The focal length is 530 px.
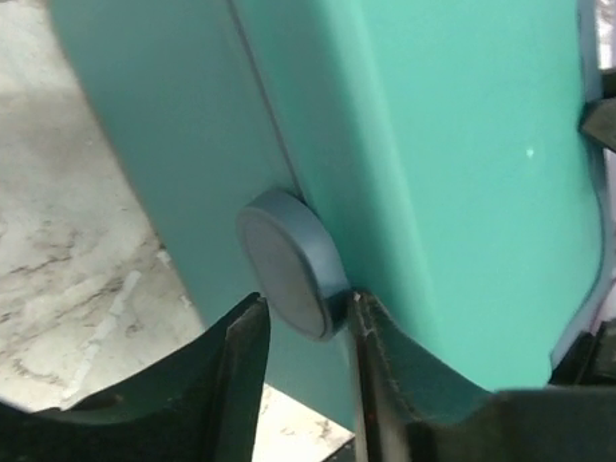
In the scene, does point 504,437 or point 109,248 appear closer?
point 504,437

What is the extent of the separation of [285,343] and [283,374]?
2.9 centimetres

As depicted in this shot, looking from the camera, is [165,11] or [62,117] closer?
[165,11]

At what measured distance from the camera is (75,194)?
8.94 inches

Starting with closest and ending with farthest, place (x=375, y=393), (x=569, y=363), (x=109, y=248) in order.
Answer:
1. (x=375, y=393)
2. (x=109, y=248)
3. (x=569, y=363)

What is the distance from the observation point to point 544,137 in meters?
0.180

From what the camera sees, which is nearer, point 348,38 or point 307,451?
point 348,38

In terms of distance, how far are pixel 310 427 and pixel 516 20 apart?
0.277 m

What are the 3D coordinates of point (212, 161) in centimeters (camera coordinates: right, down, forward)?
(-3.0, -2.2, 17.0)

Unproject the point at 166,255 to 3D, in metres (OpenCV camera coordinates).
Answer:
(-0.068, 0.012, 0.259)

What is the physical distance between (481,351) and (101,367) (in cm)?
17.1

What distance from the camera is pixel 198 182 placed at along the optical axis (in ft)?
0.608

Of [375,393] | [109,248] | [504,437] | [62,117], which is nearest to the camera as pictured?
[504,437]

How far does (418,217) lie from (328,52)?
0.155 feet

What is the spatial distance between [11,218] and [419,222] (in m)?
0.165

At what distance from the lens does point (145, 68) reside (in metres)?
0.169

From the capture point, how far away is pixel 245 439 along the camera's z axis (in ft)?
0.343

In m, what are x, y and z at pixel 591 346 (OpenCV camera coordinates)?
(0.269, 0.109, 0.482)

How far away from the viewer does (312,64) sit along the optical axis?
4.59 inches

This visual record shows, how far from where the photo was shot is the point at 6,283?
213 mm

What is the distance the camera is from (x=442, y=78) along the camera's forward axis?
13.5 cm

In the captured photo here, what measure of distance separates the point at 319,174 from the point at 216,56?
41 millimetres

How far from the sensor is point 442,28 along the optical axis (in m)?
0.132
